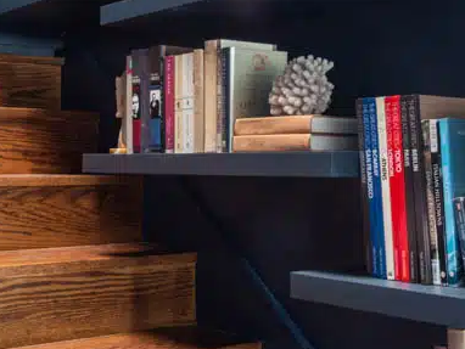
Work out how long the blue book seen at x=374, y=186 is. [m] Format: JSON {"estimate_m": 0.26}
